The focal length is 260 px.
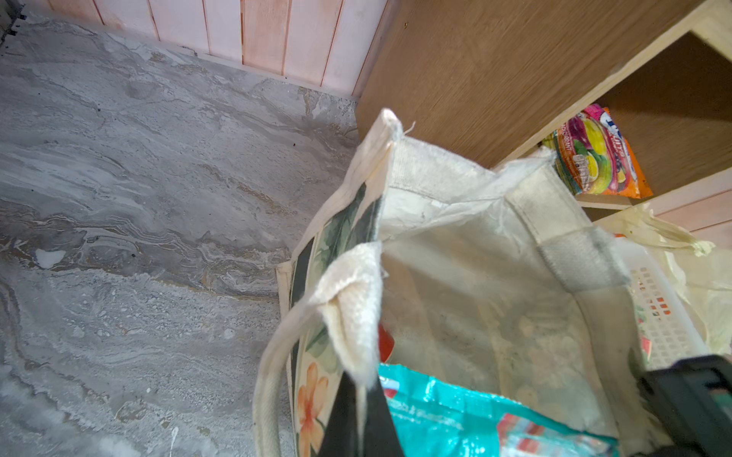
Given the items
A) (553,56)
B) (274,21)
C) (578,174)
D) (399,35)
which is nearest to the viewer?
(553,56)

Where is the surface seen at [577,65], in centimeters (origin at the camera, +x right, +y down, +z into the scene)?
(12.9, -9.4, 15.1)

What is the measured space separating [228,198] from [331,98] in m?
0.258

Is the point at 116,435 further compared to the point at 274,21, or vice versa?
the point at 274,21

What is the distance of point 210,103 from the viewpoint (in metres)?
0.370

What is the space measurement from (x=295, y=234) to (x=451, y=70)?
24.8 centimetres

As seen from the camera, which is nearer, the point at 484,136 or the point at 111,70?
the point at 484,136

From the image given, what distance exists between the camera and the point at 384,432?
63 mm

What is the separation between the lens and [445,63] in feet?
0.826

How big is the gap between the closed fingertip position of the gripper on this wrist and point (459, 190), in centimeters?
10.8

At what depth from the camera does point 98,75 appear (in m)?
0.327

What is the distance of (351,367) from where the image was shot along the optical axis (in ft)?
0.235

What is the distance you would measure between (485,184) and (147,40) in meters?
0.497

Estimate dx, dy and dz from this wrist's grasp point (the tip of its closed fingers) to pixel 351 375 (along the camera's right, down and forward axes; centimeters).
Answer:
(-0.1, -1.4, -2.2)

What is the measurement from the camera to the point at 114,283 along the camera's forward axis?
0.847 ft

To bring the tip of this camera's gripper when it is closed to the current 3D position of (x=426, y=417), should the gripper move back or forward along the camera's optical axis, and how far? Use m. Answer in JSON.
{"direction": "forward", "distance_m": 0.026}

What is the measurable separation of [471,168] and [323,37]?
0.407 meters

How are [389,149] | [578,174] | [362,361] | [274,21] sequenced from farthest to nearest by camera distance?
[274,21] > [578,174] > [389,149] > [362,361]

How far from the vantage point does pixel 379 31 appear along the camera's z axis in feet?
1.377

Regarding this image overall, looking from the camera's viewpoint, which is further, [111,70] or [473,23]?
[111,70]

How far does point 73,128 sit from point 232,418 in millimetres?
353

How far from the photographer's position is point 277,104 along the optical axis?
413 millimetres

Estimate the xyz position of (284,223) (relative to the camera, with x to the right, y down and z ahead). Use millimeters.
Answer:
(-100, -16, 345)

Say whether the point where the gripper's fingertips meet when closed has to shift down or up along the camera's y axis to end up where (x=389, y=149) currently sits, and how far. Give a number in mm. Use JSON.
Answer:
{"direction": "up", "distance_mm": 82}

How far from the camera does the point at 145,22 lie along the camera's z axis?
0.377 metres

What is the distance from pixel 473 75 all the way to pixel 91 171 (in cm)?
40.7

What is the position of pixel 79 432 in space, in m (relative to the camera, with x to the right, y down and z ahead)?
(-0.235, 0.155, 0.215)
